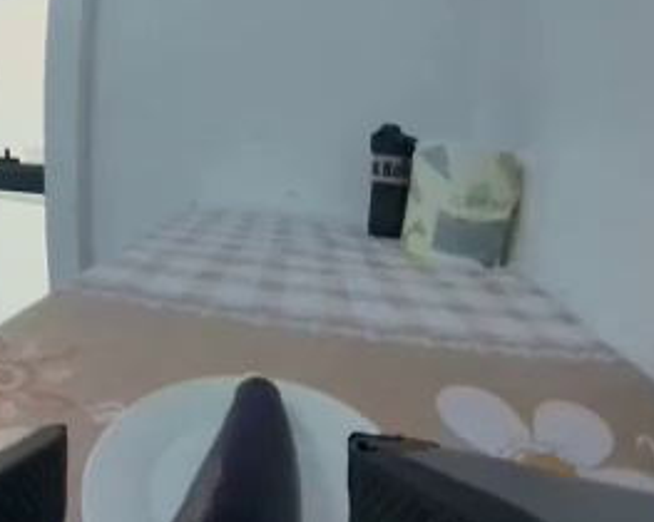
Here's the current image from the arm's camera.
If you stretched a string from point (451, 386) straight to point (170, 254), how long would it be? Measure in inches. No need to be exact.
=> Point (170, 254) lies at a distance from point (451, 386) of about 15 in.
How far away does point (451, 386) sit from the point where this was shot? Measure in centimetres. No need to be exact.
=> The estimated depth of point (451, 386) from the camera is 29 cm.
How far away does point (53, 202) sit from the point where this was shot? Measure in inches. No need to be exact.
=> The z-distance from the camera to point (53, 202) is 33 in.
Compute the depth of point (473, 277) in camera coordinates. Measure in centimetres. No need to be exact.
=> From where the picture was taken, point (473, 277) is about 59 cm away.
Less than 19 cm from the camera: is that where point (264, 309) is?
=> no
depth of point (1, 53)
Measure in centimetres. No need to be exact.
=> From the lens, point (1, 53) is about 98 cm away.
